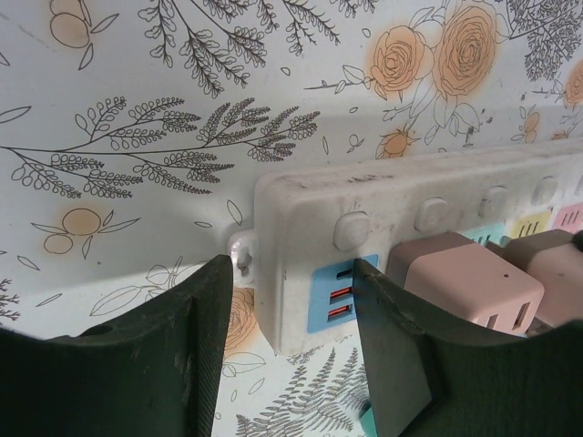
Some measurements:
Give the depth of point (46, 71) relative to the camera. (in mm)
Roughly 102 mm
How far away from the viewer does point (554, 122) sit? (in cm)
Roughly 22.2 cm
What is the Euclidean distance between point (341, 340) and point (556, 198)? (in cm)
Roughly 14.9 cm
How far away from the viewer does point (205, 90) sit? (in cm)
Roughly 12.4 cm
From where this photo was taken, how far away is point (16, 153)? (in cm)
Roughly 10.7 cm
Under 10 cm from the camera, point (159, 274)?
No
